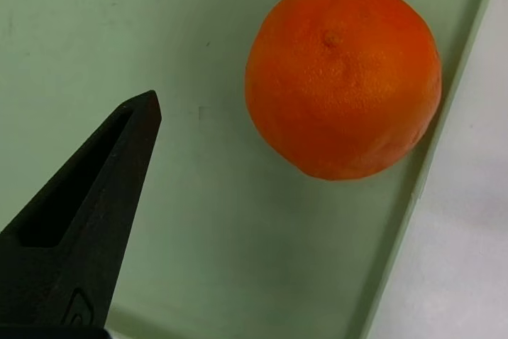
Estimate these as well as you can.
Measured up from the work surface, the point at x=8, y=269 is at 16.0cm.
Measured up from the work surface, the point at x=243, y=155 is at 0.0cm.
